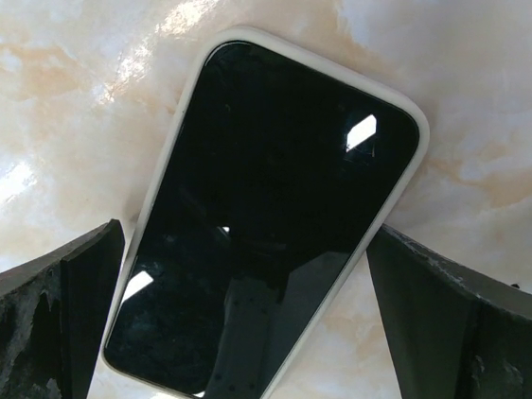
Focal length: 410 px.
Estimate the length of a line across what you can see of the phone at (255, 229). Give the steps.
Real size ≈ 7.7 cm
Edges: (152, 185), (350, 270)
Size in the image = √((350 − 152)² + (270 − 185)²) = 215 px
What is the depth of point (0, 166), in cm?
14.9
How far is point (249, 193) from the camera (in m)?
0.14
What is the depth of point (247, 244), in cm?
14.7
